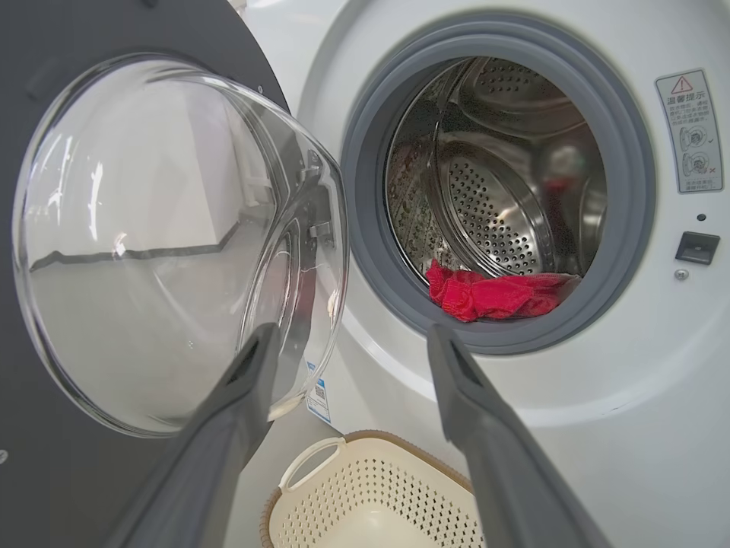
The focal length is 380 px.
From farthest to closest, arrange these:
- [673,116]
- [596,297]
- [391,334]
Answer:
[391,334]
[596,297]
[673,116]

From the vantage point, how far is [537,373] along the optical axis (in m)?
0.403

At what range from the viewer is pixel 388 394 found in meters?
0.551

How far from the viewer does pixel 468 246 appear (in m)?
0.797

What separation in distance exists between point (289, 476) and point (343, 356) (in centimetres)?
18.9

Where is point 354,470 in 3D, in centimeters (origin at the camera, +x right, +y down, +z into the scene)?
(-1.6, 28.9, 54.5)

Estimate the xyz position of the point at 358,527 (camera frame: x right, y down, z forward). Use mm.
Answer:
(-10, 374, 543)

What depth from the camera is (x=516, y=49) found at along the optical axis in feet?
0.995

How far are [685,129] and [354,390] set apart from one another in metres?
0.510

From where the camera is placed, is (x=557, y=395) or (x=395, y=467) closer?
(x=557, y=395)

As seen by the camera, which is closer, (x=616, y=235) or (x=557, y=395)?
(x=616, y=235)

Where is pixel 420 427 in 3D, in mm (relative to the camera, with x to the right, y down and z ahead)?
(76, 214, 525)

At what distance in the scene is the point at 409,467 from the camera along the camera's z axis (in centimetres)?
52.1

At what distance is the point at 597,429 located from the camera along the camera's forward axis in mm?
358

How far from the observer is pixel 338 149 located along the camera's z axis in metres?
0.474

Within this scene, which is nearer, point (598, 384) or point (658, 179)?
point (658, 179)

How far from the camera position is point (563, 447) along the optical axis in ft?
1.271

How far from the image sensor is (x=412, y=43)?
35.9 cm

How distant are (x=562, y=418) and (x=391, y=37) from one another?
0.420 meters

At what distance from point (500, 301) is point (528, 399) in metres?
0.113

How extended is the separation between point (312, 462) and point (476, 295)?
12.41 inches

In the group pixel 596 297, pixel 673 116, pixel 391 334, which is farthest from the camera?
pixel 391 334

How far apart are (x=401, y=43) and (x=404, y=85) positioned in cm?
4.0
